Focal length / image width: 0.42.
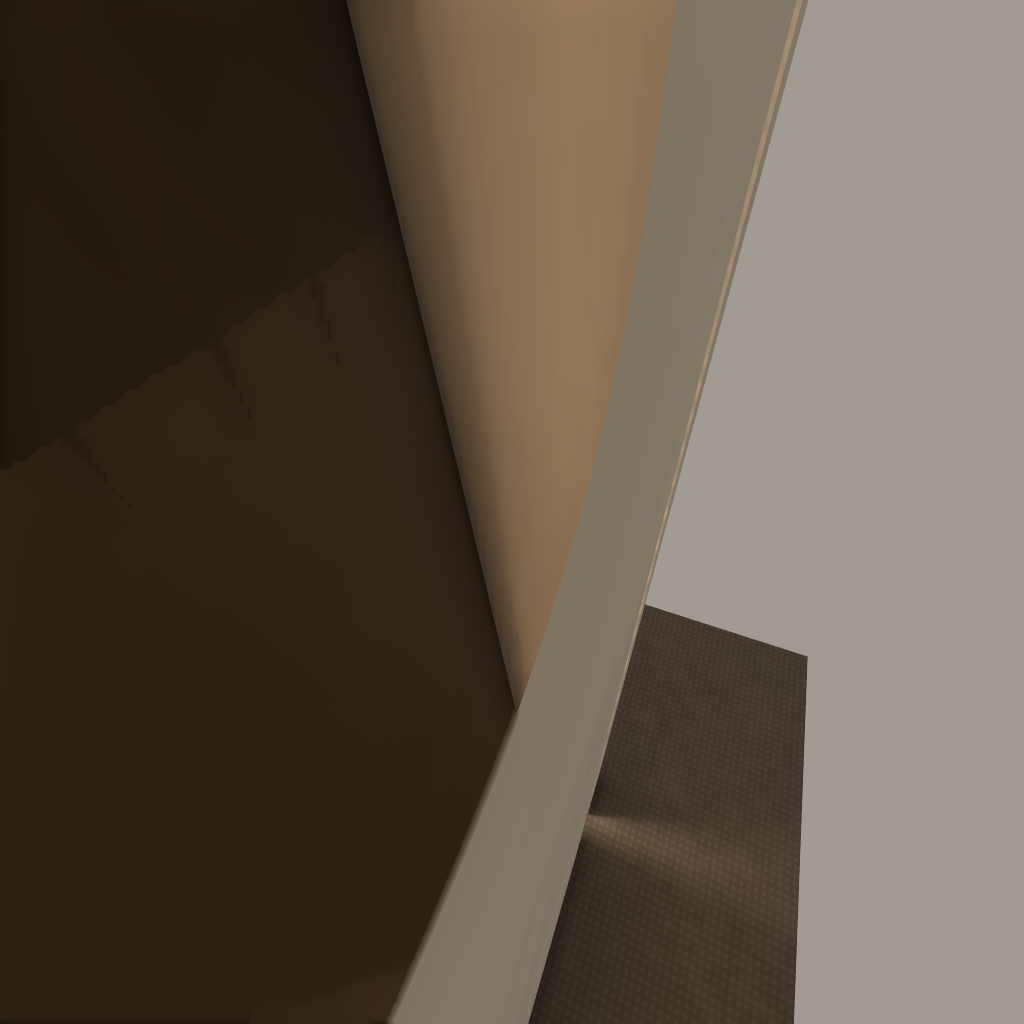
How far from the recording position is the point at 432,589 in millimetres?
236

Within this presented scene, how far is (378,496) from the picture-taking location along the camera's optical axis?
17.3cm

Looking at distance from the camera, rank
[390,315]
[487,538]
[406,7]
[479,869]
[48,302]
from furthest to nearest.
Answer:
[487,538] → [390,315] → [406,7] → [48,302] → [479,869]

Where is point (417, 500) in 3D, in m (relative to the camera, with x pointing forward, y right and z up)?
(0.199, -0.041, 0.005)

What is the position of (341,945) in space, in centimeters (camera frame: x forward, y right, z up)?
(24.6, -9.2, -23.4)

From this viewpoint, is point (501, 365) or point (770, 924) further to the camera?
point (770, 924)

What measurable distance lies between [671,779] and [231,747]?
1.237m

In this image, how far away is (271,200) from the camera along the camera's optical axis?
10.6 centimetres

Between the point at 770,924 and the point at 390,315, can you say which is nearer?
the point at 390,315

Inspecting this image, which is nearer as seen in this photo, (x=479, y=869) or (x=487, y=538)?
(x=479, y=869)

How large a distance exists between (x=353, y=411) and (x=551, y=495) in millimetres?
98

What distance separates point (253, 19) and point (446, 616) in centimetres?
23.3

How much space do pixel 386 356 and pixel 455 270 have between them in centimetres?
3.6

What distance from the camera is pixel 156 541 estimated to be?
0.102 metres

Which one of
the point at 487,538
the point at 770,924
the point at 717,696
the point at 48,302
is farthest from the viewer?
the point at 717,696

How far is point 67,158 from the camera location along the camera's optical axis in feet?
0.241

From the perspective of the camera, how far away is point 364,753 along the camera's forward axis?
214 mm

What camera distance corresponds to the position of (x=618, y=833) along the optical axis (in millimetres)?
1057

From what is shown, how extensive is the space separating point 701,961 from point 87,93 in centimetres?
135.3

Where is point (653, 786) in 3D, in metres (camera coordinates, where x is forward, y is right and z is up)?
(1.112, 0.345, -0.670)

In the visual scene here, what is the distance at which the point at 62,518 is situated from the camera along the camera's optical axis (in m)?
0.085

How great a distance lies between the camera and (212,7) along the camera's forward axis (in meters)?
0.086

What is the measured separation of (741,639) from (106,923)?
4.817 ft
